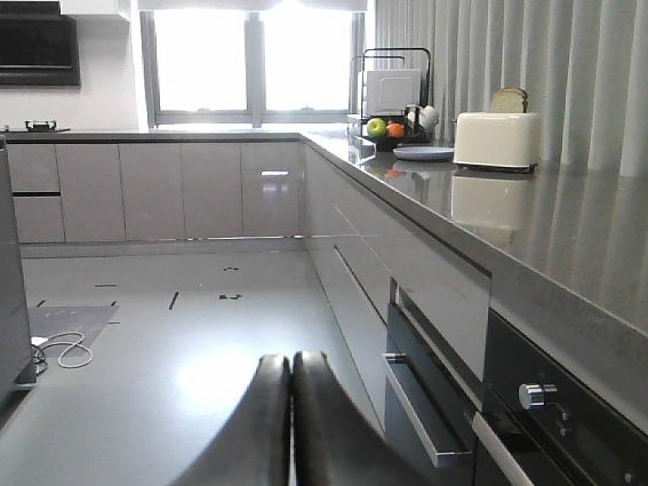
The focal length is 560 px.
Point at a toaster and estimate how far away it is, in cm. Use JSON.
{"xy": [492, 140], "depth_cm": 159.1}
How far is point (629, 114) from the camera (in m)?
1.435
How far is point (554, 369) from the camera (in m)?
0.661
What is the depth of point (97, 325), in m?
2.737
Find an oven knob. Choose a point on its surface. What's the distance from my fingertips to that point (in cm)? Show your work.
Where the fingertips would meet: at (291, 390), depth ≈ 12.0 cm
Oven knob: at (535, 395), depth ≈ 68.7 cm
Ahead = object depth - fingertip depth = 68.7 - 12.0 = 56.7 cm
Right of the fingertips ≈ 29.5 cm
Down from the fingertips ≈ 14.6 cm
Total distance = sqrt(ahead^2 + right^2 + down^2) = sqrt(56.7^2 + 29.5^2 + 14.6^2) = 65.6 cm
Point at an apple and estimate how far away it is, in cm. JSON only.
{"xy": [375, 126], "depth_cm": 231.3}
